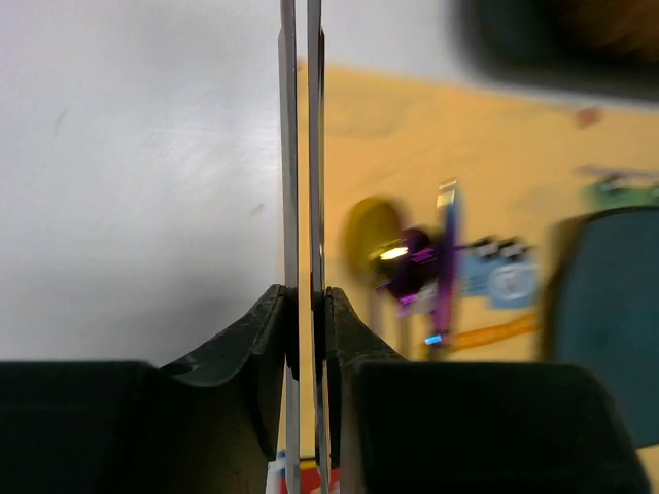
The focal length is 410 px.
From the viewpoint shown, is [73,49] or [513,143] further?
[513,143]

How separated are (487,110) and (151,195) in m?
0.232

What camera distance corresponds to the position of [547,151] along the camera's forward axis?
0.303m

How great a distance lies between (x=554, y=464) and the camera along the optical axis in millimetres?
29

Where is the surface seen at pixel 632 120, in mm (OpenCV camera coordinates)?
(254, -106, 326)

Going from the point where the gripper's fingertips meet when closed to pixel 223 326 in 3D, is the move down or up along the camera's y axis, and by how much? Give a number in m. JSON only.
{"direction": "down", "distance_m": 0.029}

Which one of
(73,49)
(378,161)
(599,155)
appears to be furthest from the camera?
(599,155)

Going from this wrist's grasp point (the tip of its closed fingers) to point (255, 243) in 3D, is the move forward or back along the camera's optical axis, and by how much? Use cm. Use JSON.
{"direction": "forward", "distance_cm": 9.5}

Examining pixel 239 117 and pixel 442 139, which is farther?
pixel 442 139

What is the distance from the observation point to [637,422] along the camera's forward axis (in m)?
0.323

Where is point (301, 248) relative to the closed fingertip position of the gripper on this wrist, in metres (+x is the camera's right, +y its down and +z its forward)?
(-0.007, -0.018, 0.101)

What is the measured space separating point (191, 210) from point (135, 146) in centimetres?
4.5

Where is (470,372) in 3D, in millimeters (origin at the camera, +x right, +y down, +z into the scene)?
(12, 10, 33)

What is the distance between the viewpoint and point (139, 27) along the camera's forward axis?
0.219 m

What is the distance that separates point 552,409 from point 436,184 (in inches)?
10.23

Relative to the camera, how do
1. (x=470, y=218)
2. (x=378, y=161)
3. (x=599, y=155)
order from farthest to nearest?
(x=599, y=155)
(x=470, y=218)
(x=378, y=161)

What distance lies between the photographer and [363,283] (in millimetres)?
264

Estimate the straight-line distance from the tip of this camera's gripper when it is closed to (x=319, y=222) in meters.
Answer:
0.105

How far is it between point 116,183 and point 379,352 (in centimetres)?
19.3

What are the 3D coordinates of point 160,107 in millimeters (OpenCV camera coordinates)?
(-90, -80, 225)

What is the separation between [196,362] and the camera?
0.257 ft

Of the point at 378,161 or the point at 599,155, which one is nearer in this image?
the point at 378,161

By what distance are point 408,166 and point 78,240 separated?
0.666ft

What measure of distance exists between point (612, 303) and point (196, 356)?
335 millimetres

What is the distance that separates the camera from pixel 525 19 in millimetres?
289

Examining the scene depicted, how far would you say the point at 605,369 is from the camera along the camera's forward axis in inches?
12.16

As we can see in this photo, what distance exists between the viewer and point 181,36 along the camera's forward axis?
0.740 feet
